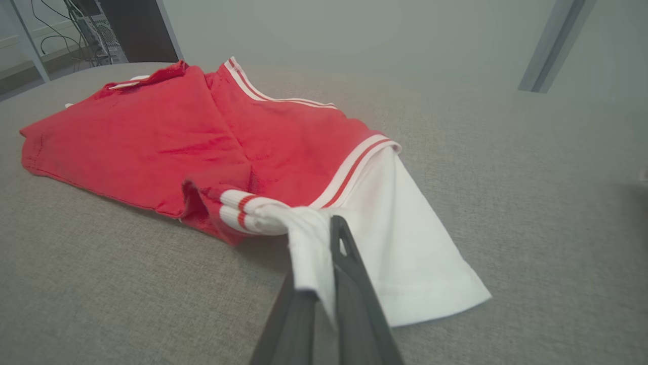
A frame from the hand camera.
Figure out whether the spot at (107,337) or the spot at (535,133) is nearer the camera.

The spot at (107,337).

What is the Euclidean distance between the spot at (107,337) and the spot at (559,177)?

30.7 centimetres.

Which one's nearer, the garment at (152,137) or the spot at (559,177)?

The spot at (559,177).

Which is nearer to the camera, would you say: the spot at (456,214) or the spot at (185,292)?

The spot at (185,292).

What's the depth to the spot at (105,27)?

115.1 centimetres.

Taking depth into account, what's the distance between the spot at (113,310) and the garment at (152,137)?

15.0 centimetres.

